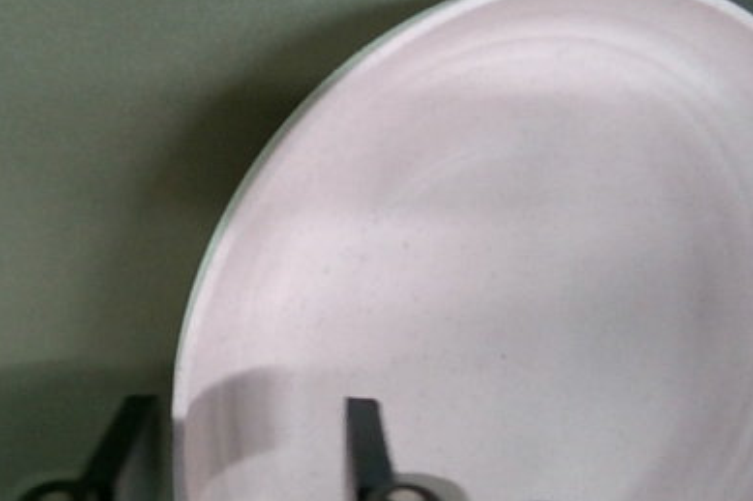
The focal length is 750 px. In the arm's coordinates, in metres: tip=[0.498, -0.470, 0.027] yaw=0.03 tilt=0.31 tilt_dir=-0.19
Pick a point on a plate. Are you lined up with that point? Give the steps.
Plate: at (564, 225)
Spot straight below the gripper: (244, 460)
Error right in the picture ~ 0.086 m
Error up in the picture ~ 0.046 m
Picture right, in the arm's axes = (cos(yaw), sin(yaw)) = (cos(0.03), sin(0.03)) = (1.000, 0.030)
Picture up, in the arm's axes = (-sin(yaw), cos(yaw)) = (-0.030, 1.000)
Move = error right * picture right + error up * picture up = 0.086 * (1.000, 0.030) + 0.046 * (-0.030, 1.000) = (0.085, 0.049) m
Target = tip + move = (0.498, -0.470) + (0.085, 0.049) = (0.583, -0.421) m
Distance to move = sqrt(0.085**2 + 0.049**2) = 0.098 m
Lined up (within 0.02 m)? 0.098 >= 0.02, so no
